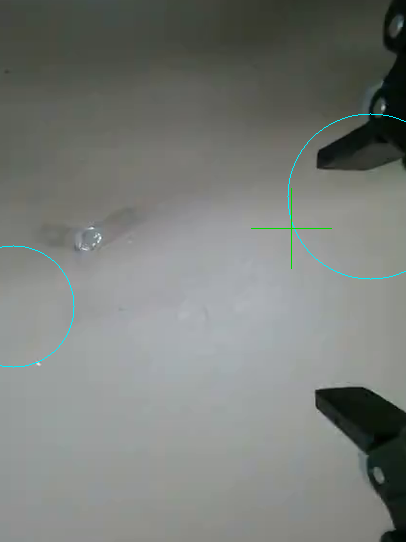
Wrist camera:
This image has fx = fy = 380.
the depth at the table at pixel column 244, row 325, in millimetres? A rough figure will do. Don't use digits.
five hundred eight millimetres
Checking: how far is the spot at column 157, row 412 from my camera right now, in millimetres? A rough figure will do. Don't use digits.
four hundred seventy-five millimetres
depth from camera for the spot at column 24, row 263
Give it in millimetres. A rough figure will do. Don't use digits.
four hundred twenty-six millimetres
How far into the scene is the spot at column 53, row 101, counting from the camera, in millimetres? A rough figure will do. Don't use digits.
four hundred thirty-one millimetres
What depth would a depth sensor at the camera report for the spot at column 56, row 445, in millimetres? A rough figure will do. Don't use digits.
four hundred forty-one millimetres
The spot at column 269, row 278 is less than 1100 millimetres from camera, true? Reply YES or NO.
YES
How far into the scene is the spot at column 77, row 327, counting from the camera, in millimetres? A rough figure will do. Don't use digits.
four hundred forty-five millimetres
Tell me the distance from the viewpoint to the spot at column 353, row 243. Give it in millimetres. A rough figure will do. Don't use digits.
five hundred fifty-nine millimetres
